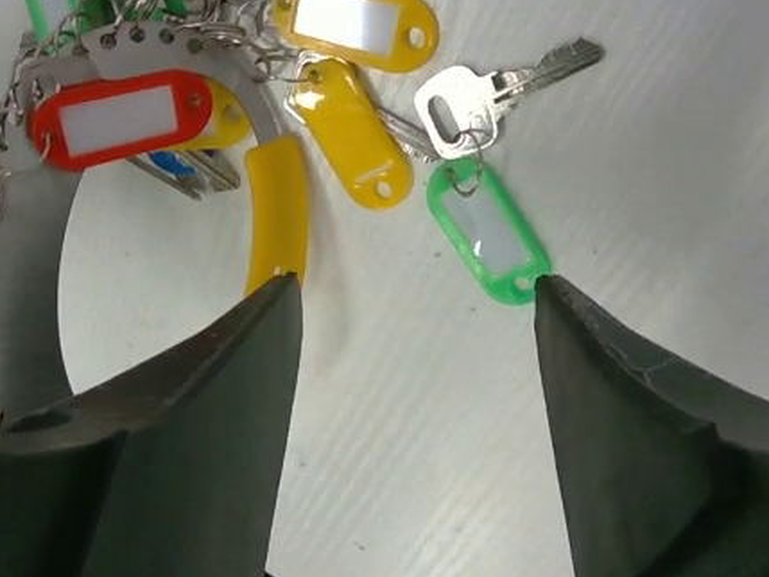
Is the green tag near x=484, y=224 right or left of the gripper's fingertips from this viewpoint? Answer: right
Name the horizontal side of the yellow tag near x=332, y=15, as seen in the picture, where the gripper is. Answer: right
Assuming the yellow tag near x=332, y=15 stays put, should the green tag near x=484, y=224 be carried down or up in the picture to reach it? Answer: up
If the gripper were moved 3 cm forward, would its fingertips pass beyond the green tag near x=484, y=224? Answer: no
